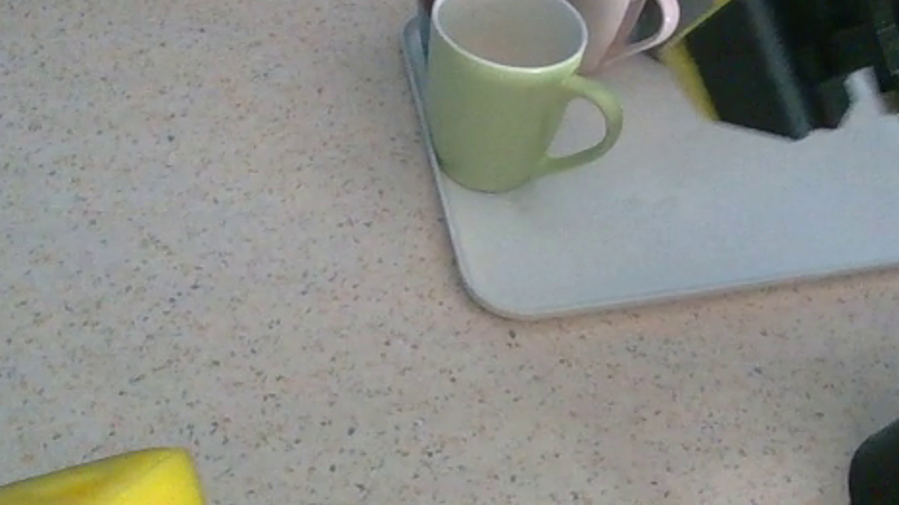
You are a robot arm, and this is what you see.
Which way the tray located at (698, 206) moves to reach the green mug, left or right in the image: left.
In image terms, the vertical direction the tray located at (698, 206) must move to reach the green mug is up.
